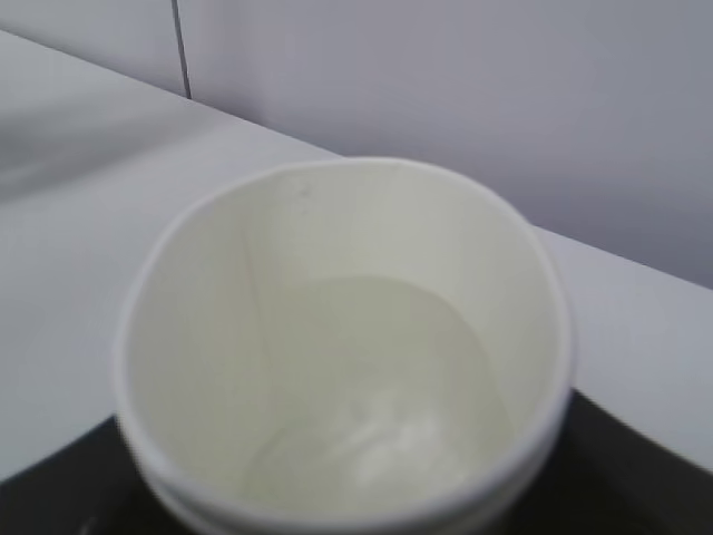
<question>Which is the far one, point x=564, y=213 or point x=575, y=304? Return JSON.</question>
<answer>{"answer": "point x=564, y=213"}</answer>
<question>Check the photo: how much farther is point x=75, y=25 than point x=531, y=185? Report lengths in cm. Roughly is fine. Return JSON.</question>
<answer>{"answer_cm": 19}</answer>
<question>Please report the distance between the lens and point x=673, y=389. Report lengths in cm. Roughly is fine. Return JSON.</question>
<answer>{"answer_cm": 18}</answer>
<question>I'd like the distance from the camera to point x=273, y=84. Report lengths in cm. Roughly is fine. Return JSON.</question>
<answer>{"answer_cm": 38}</answer>
